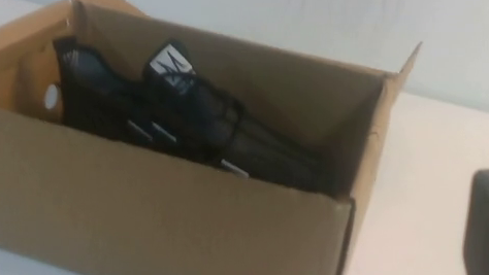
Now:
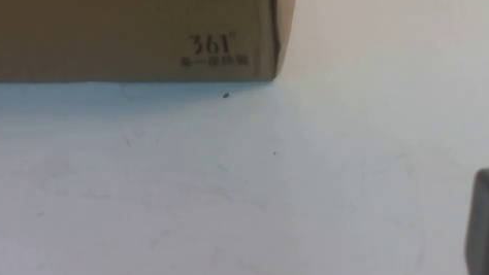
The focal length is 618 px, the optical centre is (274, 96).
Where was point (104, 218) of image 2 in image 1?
out of view
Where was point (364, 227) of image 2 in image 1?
out of view
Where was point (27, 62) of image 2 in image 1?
[129, 272]
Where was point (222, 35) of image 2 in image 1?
out of view
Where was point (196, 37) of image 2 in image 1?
out of view
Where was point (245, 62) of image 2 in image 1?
out of view
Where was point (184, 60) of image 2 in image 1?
out of view
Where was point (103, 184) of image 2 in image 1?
out of view
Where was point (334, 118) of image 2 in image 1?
out of view
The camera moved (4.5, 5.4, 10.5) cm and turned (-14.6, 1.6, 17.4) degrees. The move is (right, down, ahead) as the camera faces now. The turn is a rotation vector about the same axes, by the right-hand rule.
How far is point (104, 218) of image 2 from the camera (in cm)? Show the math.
Match in image 1: out of view, so can't triangulate
Depth ≈ 26.1 cm
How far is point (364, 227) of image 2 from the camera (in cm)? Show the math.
Match in image 1: out of view, so can't triangulate
Depth ≈ 25.6 cm
